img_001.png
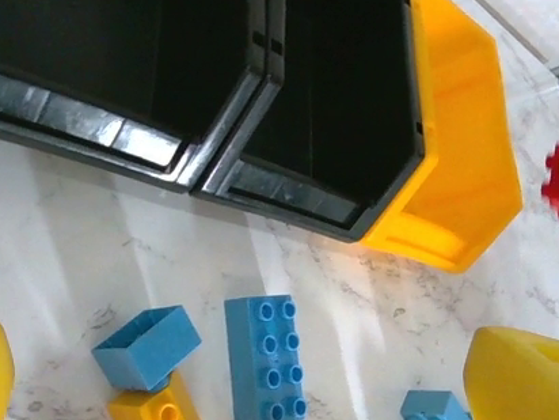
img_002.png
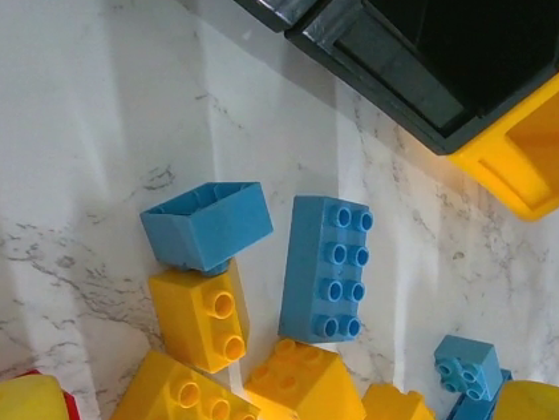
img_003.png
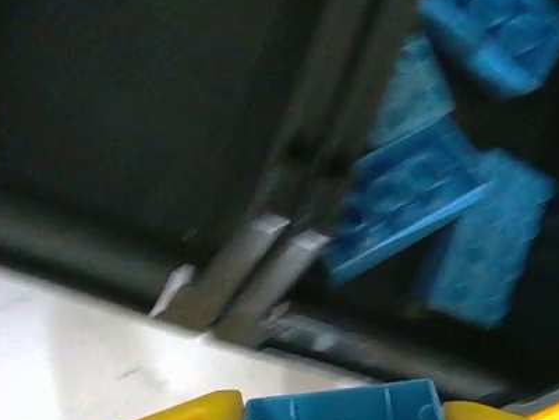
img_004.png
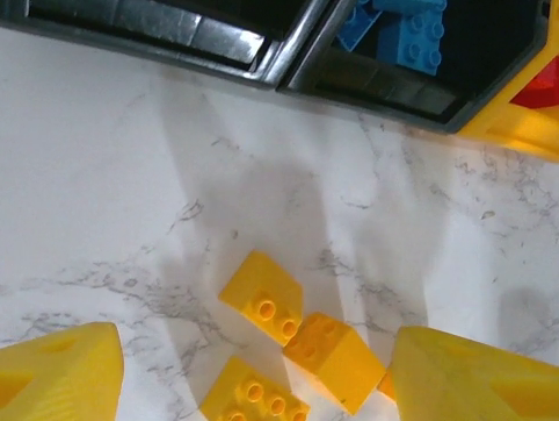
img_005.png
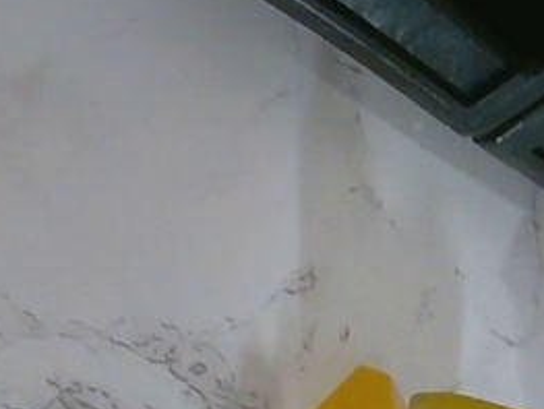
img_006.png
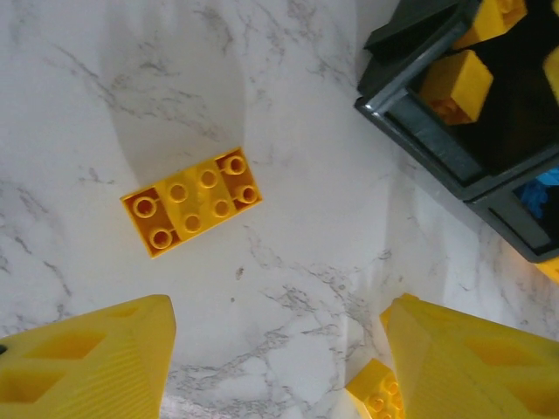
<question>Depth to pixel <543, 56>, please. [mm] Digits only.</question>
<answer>242</answer>
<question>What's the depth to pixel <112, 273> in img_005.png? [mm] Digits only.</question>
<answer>218</answer>
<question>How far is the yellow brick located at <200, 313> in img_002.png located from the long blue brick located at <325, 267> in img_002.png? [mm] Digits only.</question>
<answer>73</answer>
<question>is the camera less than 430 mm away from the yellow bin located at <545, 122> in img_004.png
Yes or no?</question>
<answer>yes</answer>
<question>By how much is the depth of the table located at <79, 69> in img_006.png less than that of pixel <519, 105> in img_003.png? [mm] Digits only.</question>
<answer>72</answer>
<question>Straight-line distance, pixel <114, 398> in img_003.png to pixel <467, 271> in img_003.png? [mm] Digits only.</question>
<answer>136</answer>
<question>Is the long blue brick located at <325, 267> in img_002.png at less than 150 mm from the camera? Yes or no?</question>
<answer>no</answer>
